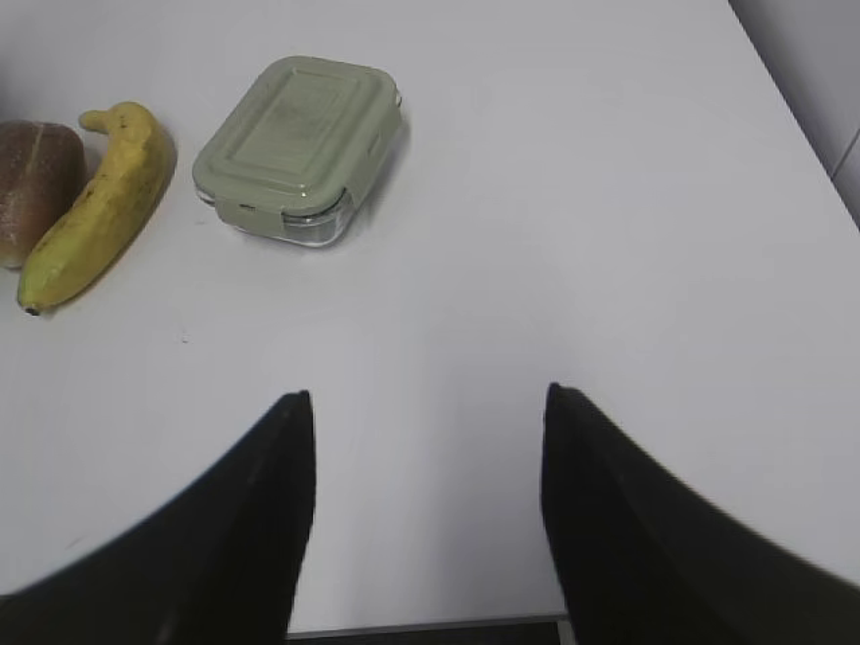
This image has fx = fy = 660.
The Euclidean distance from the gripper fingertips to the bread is 0.41m.
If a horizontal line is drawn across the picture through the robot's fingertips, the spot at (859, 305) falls above it.
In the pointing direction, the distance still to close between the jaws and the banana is 0.32m.
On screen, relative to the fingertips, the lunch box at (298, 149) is higher.
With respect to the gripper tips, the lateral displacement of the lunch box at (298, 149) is 0.07m to the left.
